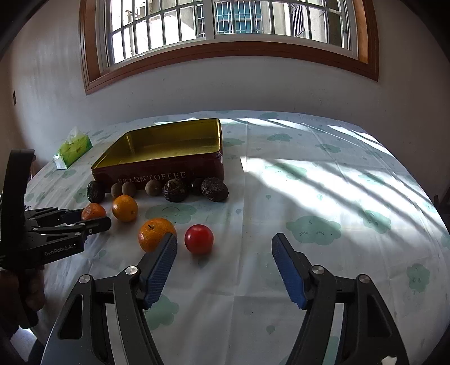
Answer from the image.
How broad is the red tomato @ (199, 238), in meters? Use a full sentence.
The red tomato @ (199, 238) is approximately 0.03 meters in width.
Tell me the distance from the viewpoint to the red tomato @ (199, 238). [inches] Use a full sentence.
Measured from the camera, the red tomato @ (199, 238) is 6 inches away.
